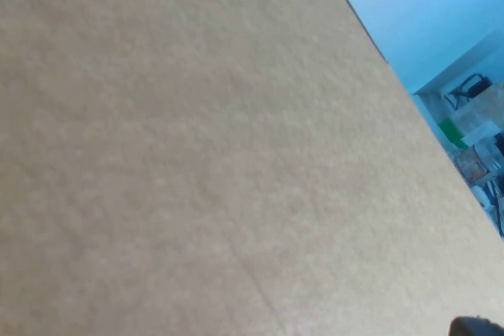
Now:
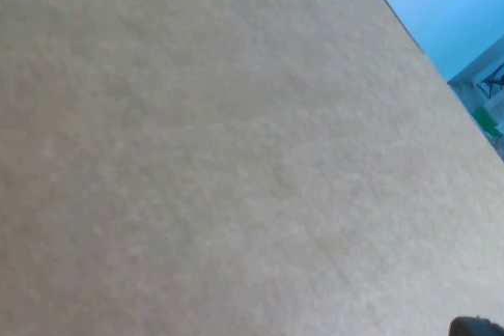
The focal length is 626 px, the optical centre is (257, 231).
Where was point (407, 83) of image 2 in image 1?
[363, 91]
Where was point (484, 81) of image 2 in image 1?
[452, 93]
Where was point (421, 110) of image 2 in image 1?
[377, 120]
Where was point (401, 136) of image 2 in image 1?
[353, 147]
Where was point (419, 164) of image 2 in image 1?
[371, 178]
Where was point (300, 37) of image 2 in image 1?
[246, 35]
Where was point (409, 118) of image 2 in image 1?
[363, 129]
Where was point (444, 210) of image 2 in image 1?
[395, 229]
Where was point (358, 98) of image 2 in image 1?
[308, 104]
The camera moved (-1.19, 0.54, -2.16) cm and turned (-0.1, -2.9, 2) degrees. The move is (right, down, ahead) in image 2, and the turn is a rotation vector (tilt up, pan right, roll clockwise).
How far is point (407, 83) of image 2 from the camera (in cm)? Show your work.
In image 1: (363, 91)
Lens distortion: small
Corrected for the turn = (363, 91) rotated by (0.1, 2.9, -2) degrees = (391, 84)
Shift in x = 391 - 407 = -16 px
Pixels from centre = 391 - 257 = 134 px
Depth = (focal length * move right - pixels from centre * move ahead) / shift = (626 * (-1.19) - 134 * (-2.16)) / (-16) = (-744.94 - (-289.44)) / (-16) = -455.5 / (-16) = 28.5 cm
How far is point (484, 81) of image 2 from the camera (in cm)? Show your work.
In image 1: (452, 93)
Lens distortion: small
Corrected for the turn = (452, 93) rotated by (0.1, 2.9, -2) degrees = (482, 82)
Shift in x = 482 - 484 = -2 px, too small to triangulate
Depth by eye ~ 136.4 cm
